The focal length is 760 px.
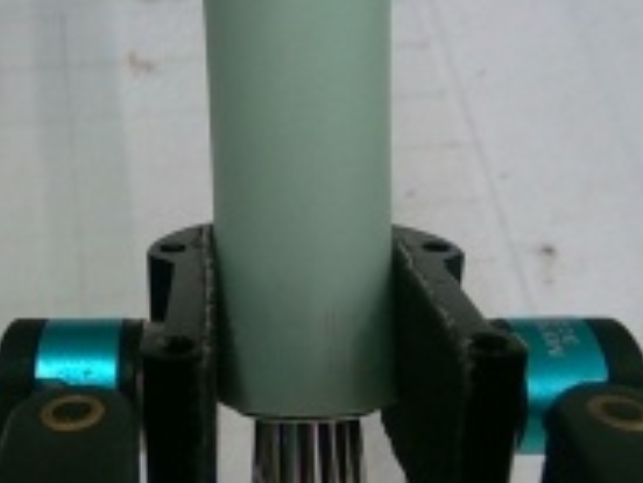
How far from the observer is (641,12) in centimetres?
28.1

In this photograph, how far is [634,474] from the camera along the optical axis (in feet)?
0.21

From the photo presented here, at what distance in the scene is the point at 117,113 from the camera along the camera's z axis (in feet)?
0.73

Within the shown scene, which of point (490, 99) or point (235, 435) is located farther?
point (490, 99)

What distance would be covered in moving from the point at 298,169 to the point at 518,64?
0.615 feet

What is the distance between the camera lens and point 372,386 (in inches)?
3.88

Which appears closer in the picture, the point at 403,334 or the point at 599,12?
the point at 403,334

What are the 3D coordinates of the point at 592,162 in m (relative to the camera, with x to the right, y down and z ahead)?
(0.082, -0.024, 0.248)

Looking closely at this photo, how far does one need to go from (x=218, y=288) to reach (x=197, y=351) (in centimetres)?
2.4

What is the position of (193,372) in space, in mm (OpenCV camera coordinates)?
(-13, 13, 74)

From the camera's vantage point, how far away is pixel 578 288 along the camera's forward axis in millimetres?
227

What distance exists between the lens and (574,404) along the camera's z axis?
0.242 ft

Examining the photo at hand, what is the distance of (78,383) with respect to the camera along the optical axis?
77 mm

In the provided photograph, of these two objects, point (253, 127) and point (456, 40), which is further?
point (456, 40)

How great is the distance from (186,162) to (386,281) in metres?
0.13

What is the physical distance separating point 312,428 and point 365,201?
0.097 feet

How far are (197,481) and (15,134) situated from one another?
0.549 ft

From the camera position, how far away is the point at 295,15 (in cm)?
8.8

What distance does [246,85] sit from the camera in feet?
0.30

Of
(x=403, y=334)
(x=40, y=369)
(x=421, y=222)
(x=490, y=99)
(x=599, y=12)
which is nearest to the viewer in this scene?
(x=40, y=369)

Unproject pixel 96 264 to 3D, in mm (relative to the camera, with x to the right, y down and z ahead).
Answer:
(-62, 6, 201)

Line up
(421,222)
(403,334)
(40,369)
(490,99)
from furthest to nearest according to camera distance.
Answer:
(490,99)
(421,222)
(403,334)
(40,369)

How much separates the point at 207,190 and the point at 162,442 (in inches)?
5.84
